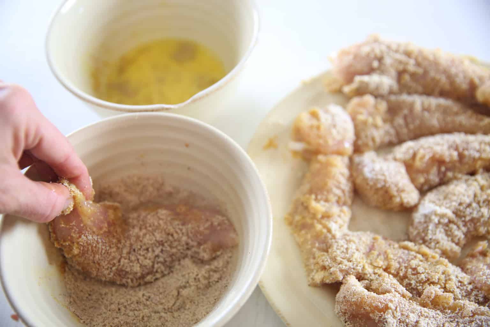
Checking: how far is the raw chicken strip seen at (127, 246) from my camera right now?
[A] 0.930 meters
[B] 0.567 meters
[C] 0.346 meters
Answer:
C
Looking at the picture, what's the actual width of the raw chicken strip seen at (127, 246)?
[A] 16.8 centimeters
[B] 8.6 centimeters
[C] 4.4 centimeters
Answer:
C
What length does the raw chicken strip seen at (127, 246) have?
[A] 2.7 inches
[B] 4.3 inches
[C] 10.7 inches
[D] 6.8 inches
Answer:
B
